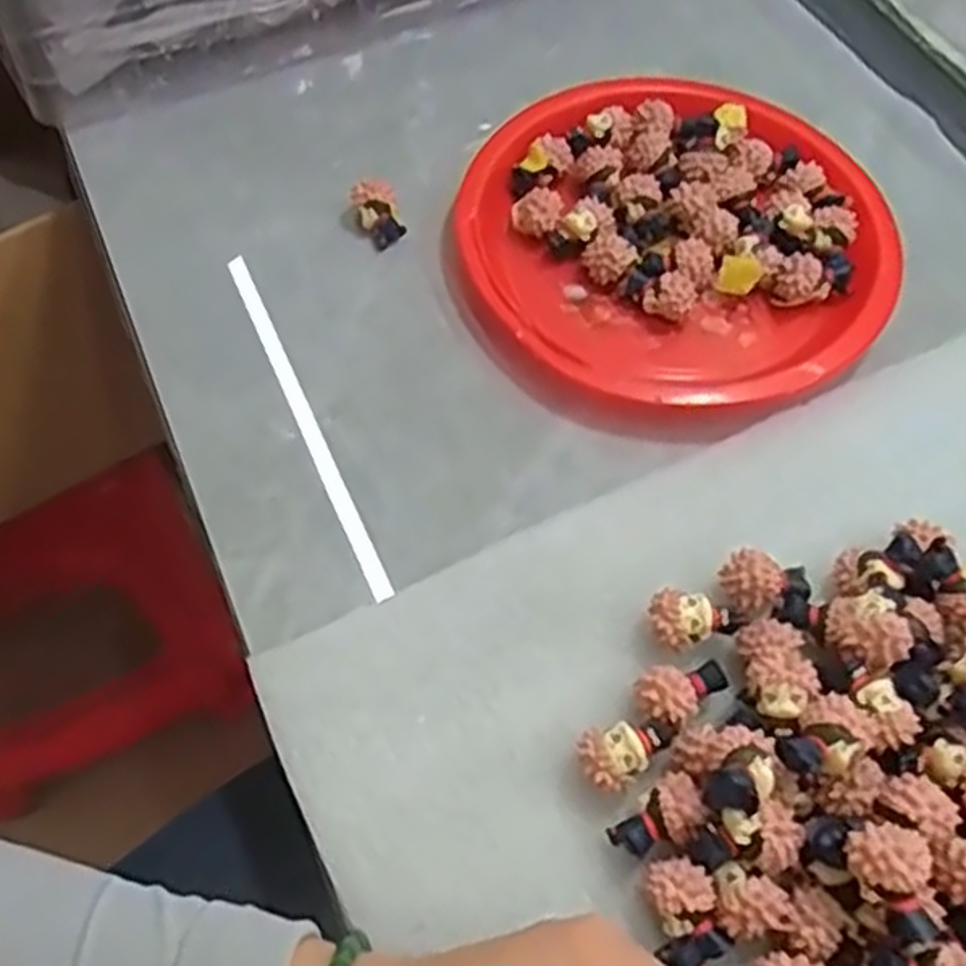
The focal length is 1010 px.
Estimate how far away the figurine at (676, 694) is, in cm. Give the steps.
Edge pixels: (640, 729), (717, 661)
True span ≈ 3.4 cm
Span in pixels = sqrt((717 - 640)^2 + (729 - 661)^2) = 103 px
Depth = focal length * true span / span in pixels = 1010 * 3.4 / 103 = 33.3 cm
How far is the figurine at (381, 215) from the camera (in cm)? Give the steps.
Edge pixels: (362, 179), (389, 248)
True span ≈ 3.2 cm
Span in pixels = sqrt((389 - 362)^2 + (248 - 179)^2) = 74 px
Depth = focal length * true span / span in pixels = 1010 * 3.2 / 74 = 43.7 cm
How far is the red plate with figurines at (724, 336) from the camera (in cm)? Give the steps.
Edge pixels: (454, 249), (904, 252)
True span ≈ 19.8 cm
Span in pixels = sqrt((904 - 454)^2 + (252 - 249)^2) = 450 px
Depth = focal length * true span / span in pixels = 1010 * 19.8 / 450 = 44.4 cm
